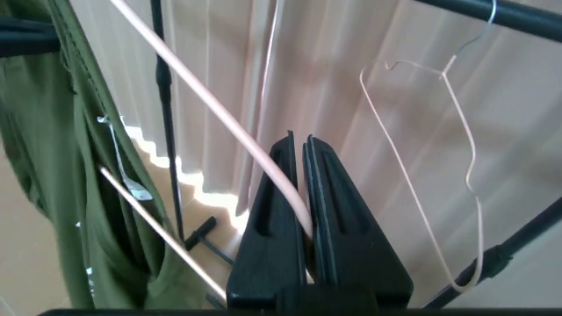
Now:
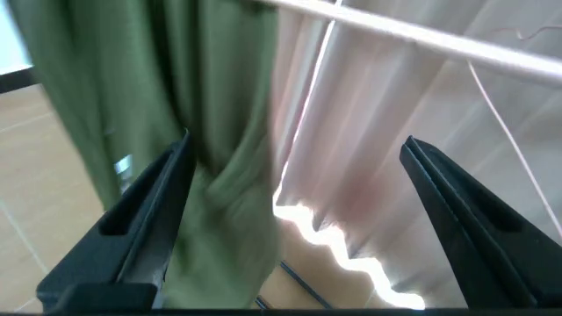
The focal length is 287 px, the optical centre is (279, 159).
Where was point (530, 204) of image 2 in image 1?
[456, 200]
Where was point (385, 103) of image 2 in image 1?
[324, 124]
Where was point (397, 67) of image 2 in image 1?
[328, 93]
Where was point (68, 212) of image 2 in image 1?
[42, 254]
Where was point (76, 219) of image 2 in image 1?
[51, 260]
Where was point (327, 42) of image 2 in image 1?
[269, 76]
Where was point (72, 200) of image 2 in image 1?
[46, 241]
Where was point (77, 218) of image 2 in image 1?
[52, 258]
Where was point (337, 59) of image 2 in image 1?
[279, 90]
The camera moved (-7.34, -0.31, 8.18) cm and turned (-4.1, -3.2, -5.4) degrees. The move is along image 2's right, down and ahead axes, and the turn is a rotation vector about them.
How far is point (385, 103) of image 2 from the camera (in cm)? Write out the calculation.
In image 1: (324, 124)
Lens distortion: small
With the camera's turn undone = (324, 124) rotated by (4.1, 3.2, 5.4) degrees = (345, 108)
Parallax in x = 345 - 385 = -40 px
Pixels from centre = 345 - 279 = 66 px
Depth = (focal length × move right - pixels from centre × move ahead) / parallax = (287 × (-7.34) - 66 × 8.18) / (-40) = (-2106.58 - 539.88) / (-40) = -2646.46 / (-40) = 66.2 cm
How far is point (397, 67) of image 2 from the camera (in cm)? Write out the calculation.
In image 1: (328, 93)
Lens distortion: small
With the camera's turn undone = (328, 93) rotated by (4.1, 3.2, 5.4) degrees = (353, 76)
Parallax in x = 353 - 397 = -44 px
Pixels from centre = 353 - 279 = 74 px
Depth = (focal length × move right - pixels from centre × move ahead) / parallax = (287 × (-7.34) - 74 × 8.18) / (-44) = (-2106.58 - 605.32) / (-44) = -2711.9 / (-44) = 61.6 cm
